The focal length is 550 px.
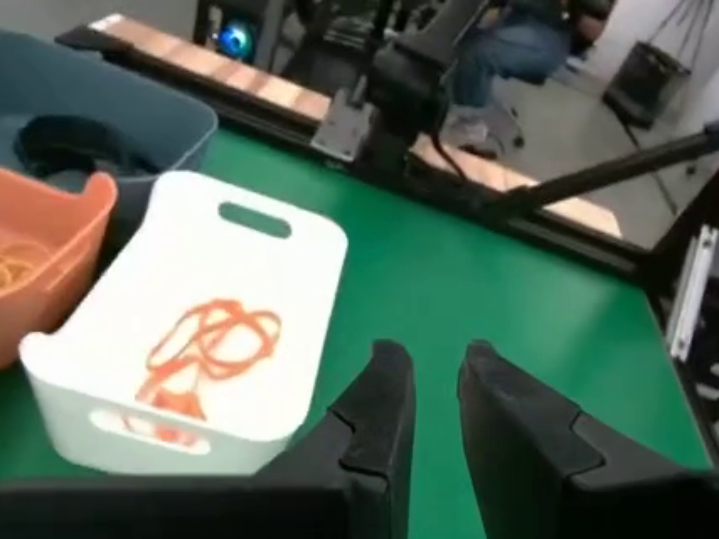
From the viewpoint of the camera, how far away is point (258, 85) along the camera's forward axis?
2.434ft

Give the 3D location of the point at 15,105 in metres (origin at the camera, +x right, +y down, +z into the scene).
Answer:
(-0.302, -0.144, 0.490)

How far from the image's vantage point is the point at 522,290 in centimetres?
57.6

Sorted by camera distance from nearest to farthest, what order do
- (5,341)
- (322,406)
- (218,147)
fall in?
1. (5,341)
2. (322,406)
3. (218,147)

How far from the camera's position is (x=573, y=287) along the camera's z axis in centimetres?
61.2

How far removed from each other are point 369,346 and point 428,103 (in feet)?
0.915

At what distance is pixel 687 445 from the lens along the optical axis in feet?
1.549

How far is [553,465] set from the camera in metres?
0.059

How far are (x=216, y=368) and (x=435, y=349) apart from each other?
0.614 feet

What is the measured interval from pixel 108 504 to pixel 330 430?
0.035 m

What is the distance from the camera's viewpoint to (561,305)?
0.578m

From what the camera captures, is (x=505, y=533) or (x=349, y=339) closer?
(x=505, y=533)

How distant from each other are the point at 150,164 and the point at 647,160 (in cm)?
50.5

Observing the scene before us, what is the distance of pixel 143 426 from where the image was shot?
26.8 centimetres

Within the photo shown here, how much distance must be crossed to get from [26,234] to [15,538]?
0.417 metres

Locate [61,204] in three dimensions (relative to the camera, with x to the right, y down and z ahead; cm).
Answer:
(-20.3, -4.4, 37.9)

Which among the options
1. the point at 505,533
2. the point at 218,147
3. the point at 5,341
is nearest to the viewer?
the point at 505,533

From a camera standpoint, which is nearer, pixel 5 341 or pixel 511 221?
pixel 5 341

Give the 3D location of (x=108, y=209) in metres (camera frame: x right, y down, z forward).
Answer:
(-0.154, -0.037, 0.342)

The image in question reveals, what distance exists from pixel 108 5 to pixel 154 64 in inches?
90.85

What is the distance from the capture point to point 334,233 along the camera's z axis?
0.405m

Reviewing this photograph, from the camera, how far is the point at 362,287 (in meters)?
0.500

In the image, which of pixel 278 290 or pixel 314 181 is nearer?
pixel 278 290
